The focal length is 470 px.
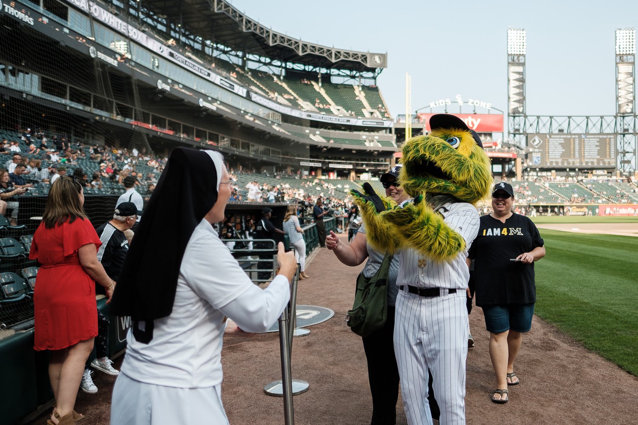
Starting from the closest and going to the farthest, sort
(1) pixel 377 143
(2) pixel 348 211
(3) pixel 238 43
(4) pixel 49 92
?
1. (4) pixel 49 92
2. (2) pixel 348 211
3. (3) pixel 238 43
4. (1) pixel 377 143

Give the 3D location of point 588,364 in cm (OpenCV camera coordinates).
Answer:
(292, 165, 512)

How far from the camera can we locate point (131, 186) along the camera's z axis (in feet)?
26.8

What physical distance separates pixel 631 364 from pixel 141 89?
29.3m

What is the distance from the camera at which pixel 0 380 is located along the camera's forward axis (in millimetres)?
3420

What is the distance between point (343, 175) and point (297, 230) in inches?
2275

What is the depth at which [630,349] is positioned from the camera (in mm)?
5539

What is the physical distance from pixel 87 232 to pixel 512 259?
356 cm

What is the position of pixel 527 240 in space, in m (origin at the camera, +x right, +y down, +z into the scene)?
(1.89, 0.26, 4.30)

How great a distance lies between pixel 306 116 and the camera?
199 ft

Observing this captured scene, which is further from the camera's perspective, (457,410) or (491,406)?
(491,406)

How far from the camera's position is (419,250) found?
2523mm

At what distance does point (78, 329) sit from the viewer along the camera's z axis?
11.8 feet

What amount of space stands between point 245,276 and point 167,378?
17.8 inches

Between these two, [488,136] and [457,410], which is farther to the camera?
[488,136]

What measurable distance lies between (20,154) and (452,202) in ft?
39.1

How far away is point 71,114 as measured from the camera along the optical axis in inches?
638

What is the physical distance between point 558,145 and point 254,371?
85.9 m

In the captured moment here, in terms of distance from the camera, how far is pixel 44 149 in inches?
517

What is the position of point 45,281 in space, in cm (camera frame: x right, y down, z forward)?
(-204, 52, 353)

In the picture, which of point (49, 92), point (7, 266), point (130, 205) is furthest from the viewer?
point (49, 92)

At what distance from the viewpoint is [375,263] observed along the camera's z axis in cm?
350

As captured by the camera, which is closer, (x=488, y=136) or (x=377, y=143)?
(x=377, y=143)
